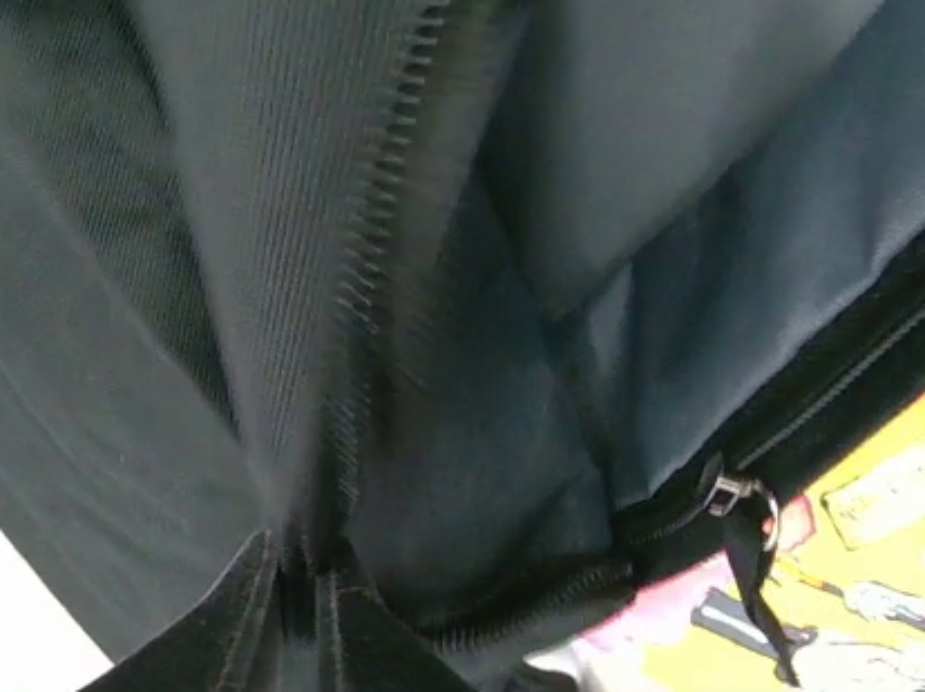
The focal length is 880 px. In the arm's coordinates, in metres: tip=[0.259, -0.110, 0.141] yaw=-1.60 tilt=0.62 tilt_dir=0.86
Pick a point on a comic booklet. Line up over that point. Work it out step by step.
Comic booklet: pixel (872, 617)
Where the gripper would land: (303, 558)
Gap right in the picture: about 0.100 m
Gap up in the picture: about -0.060 m
Picture right, in the arm's axes = (cos(yaw), sin(yaw)) = (cos(-1.60), sin(-1.60)) = (-0.029, -1.000)
Picture up, in the arm's axes = (-sin(yaw), cos(yaw)) = (1.000, -0.029)
Move = gap right * picture right + gap up * picture up = 0.100 * (-0.029, -1.000) + (-0.060) * (1.000, -0.029) = (-0.063, -0.098) m
Goal = tip + move = (0.259, -0.110) + (-0.063, -0.098) = (0.196, -0.208) m
Distance to move = sqrt((-0.063)^2 + (-0.098)^2) = 0.117 m
Already lined up (within 0.02 m)? 0.117 >= 0.02, so no
